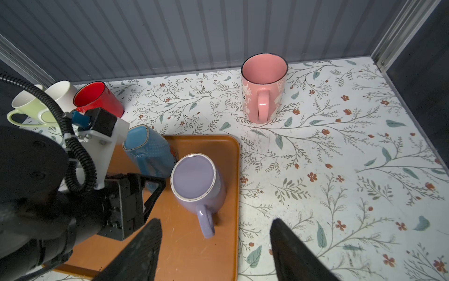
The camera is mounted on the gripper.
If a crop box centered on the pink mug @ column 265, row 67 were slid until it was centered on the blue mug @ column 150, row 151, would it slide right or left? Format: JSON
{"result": "left"}
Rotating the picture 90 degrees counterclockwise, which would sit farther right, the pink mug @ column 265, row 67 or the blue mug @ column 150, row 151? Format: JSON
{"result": "the blue mug"}
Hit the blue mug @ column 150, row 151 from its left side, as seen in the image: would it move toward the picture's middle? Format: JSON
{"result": "yes"}
